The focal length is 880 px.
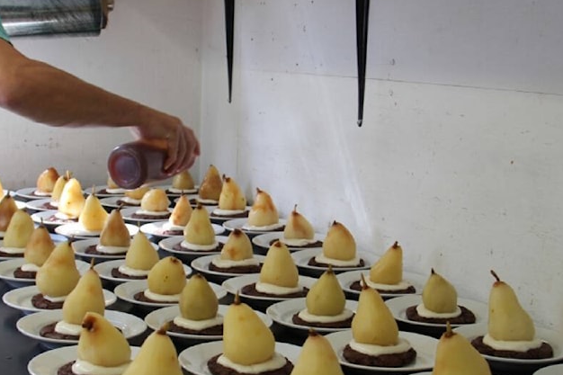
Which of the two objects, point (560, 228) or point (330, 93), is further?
point (330, 93)

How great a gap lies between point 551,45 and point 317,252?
2.44ft

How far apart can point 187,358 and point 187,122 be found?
1.81m

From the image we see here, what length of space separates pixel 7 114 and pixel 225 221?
3.25 ft

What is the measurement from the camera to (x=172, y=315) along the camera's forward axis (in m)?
1.56

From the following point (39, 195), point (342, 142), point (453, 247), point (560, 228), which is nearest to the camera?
point (560, 228)

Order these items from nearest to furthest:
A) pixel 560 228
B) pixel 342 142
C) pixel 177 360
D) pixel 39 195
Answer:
pixel 177 360
pixel 560 228
pixel 342 142
pixel 39 195

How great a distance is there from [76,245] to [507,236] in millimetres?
1000

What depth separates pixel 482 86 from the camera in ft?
5.56

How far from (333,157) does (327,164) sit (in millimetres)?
32

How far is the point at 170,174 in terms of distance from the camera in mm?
1632

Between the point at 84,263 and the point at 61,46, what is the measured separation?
1.24m

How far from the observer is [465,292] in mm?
1778

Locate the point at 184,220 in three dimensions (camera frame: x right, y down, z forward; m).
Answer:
(-0.25, 0.08, 2.25)

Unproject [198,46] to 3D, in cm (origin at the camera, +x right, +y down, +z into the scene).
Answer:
(-29, -50, 308)

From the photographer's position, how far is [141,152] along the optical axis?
5.14 ft

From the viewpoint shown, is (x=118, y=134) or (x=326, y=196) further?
(x=118, y=134)

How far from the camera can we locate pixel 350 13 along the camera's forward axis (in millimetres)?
2133

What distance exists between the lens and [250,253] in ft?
6.30

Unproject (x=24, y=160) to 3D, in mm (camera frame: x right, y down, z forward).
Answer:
(-866, -90, 2931)

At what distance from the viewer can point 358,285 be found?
5.86 feet

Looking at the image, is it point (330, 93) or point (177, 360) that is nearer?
point (177, 360)

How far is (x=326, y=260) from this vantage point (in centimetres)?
194
